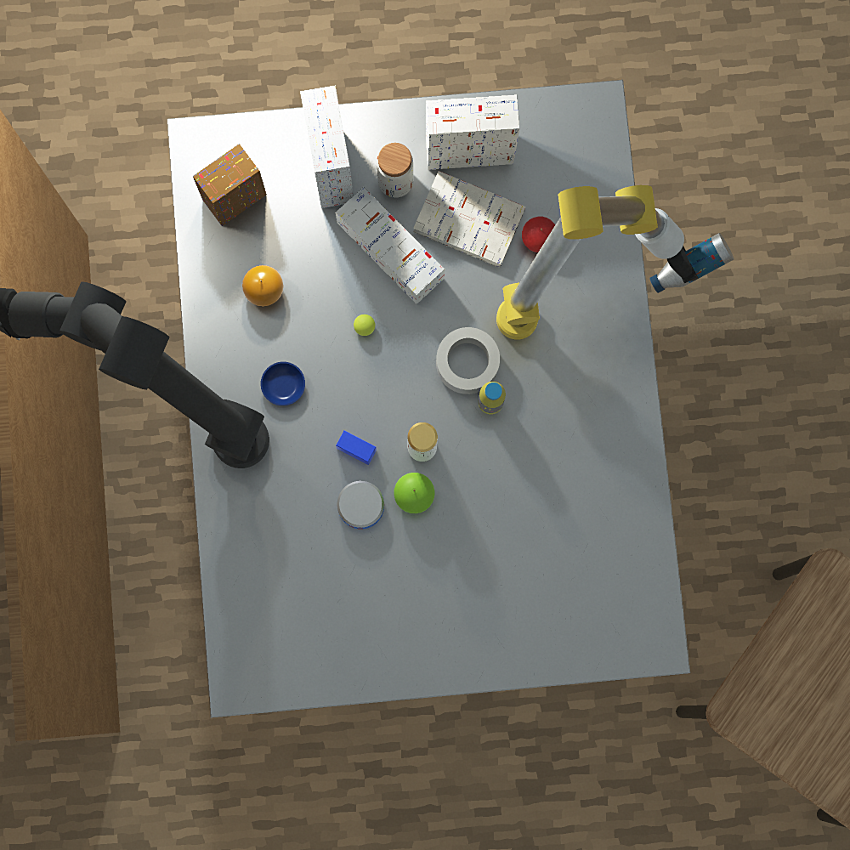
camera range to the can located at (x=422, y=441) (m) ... 3.2
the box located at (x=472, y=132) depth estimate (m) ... 3.2
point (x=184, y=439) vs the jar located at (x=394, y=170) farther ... point (x=184, y=439)
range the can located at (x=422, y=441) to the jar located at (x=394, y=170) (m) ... 0.5
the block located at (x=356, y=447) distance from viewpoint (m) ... 3.3
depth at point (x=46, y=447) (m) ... 3.4
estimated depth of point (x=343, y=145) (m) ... 3.2
